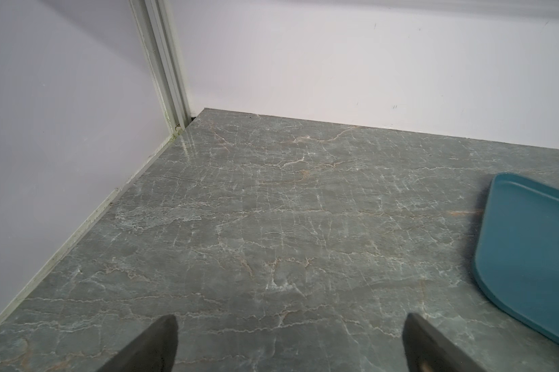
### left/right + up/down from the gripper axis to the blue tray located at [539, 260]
25.7 centimetres right; 6.7 centimetres down

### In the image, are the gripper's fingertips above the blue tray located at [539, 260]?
no

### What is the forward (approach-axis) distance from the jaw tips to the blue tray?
11.6 centimetres

